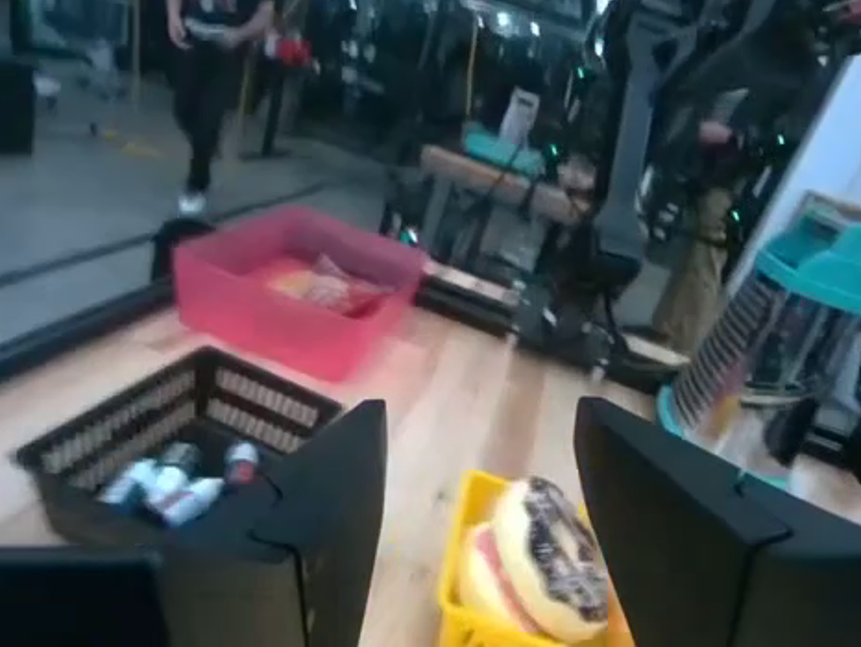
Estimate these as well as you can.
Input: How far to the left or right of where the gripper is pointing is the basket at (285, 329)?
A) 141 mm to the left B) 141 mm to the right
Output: A) 141 mm to the left
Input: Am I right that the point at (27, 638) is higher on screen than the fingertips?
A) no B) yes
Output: A) no
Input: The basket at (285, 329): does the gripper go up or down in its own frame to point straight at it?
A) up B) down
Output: B) down
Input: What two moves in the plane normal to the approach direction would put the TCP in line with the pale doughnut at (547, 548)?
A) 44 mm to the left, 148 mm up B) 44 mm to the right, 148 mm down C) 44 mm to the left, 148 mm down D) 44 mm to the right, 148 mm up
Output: B) 44 mm to the right, 148 mm down
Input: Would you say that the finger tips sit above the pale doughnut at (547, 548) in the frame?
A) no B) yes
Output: B) yes
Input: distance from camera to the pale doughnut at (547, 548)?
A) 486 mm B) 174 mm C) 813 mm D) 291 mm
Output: D) 291 mm
